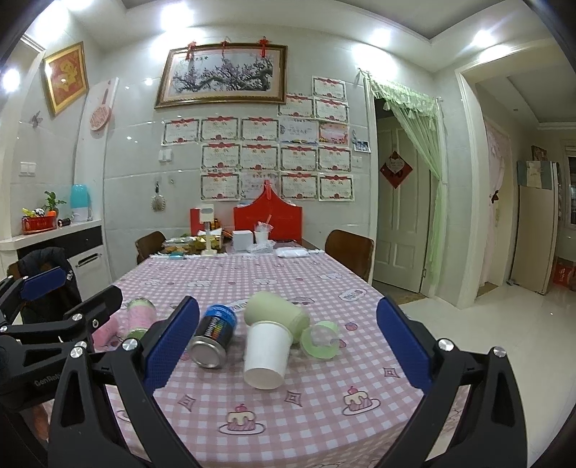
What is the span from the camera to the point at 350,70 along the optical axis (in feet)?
4.737

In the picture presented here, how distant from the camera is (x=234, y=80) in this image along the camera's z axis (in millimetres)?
1298

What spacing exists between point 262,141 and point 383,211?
1.678 meters

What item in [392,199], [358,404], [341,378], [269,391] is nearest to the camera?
[358,404]

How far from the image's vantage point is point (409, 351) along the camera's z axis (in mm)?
74

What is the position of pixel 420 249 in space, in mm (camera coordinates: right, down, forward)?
(1435, 152, 2078)

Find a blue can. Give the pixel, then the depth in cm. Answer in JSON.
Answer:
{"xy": [214, 335], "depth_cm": 29.1}

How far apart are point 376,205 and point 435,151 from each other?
3.017 feet

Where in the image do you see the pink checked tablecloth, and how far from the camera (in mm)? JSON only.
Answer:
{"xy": [317, 407], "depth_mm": 222}

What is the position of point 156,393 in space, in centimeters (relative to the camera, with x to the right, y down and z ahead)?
(-18.3, 22.2, 21.2)

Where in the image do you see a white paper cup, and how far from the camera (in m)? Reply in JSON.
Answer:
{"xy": [266, 355], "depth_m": 0.264}

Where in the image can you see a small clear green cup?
(320,340)

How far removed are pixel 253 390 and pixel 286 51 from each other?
6.477ft

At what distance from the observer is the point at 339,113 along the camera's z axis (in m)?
1.492

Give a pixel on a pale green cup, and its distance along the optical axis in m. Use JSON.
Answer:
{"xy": [275, 313], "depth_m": 0.364}

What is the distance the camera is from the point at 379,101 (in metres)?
1.585

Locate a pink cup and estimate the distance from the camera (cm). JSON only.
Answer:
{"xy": [108, 329], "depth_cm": 28.8}

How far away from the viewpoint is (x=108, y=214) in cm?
128.1

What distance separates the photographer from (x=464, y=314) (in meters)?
1.530

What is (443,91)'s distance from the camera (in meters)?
1.526

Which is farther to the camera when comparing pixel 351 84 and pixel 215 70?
pixel 351 84

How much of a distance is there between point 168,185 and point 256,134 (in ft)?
2.310

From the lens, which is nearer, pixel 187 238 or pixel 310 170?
pixel 187 238
